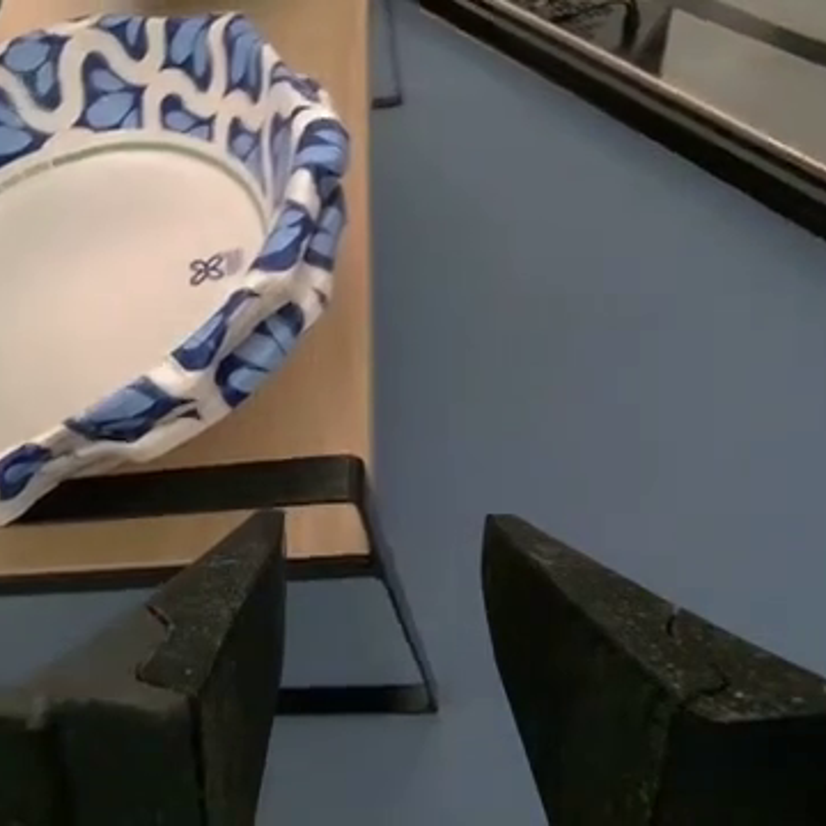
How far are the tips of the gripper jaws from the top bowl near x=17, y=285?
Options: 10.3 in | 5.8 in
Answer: 5.8 in
